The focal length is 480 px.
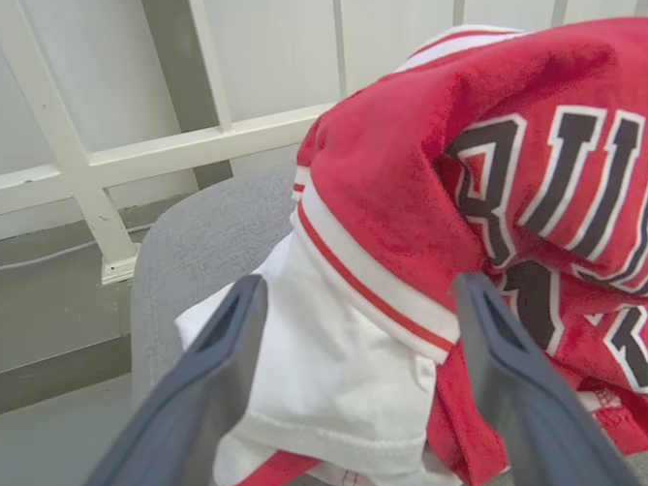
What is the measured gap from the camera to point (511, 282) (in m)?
0.159

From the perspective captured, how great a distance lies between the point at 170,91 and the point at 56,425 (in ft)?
1.660

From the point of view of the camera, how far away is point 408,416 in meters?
0.147

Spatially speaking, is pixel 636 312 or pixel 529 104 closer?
pixel 529 104

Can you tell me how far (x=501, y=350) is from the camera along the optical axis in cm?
8.0

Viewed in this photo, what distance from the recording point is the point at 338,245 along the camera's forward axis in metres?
0.144

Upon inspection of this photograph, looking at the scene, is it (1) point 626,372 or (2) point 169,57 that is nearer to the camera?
(1) point 626,372

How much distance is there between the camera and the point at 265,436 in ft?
0.525

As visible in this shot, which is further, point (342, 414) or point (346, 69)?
point (346, 69)

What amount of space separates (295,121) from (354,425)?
574 millimetres

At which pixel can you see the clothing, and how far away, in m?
(490, 223), 0.134 m

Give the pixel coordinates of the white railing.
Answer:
(44,97)

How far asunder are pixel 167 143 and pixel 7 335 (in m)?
0.319

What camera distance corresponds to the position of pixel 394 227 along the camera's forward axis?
0.453 ft

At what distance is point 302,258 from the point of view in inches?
6.20

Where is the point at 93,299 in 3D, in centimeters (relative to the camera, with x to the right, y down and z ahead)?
(-30.9, 7.7, 64.7)

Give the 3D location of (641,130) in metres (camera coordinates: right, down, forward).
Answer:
(0.087, -0.031, 0.126)

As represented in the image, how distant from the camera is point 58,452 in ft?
1.835

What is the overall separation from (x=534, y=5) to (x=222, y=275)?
0.794 metres
